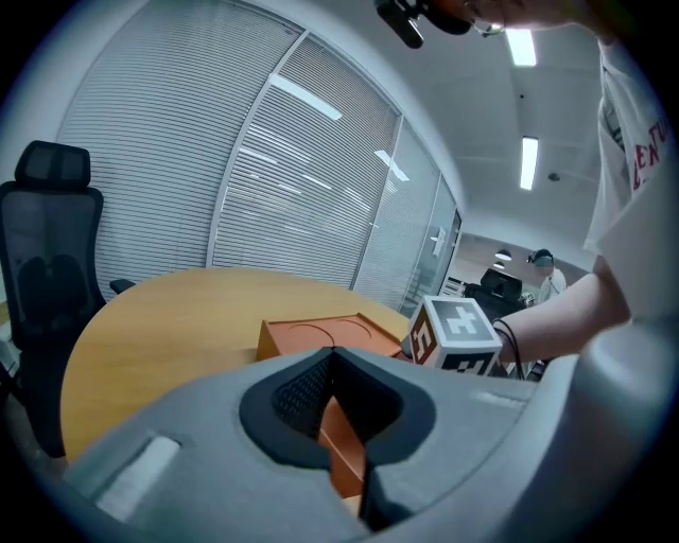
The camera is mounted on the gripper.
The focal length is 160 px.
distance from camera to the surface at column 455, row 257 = 367 centimetres
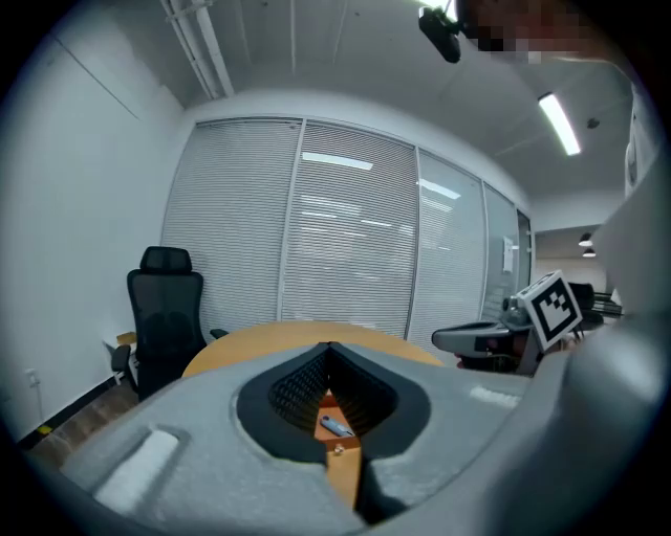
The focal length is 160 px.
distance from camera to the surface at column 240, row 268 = 108 centimetres
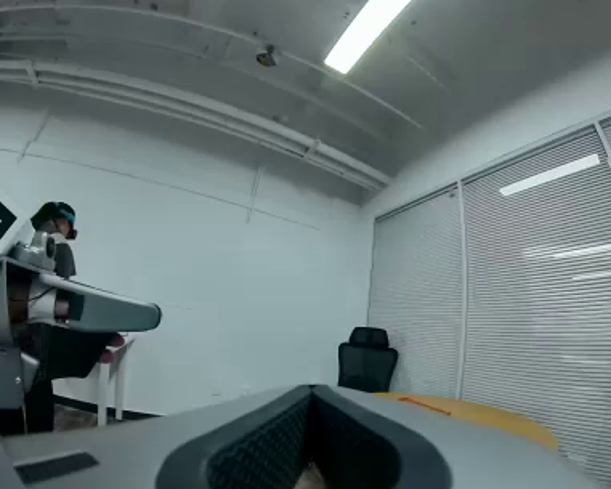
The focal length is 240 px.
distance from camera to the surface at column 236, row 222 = 246 centimetres
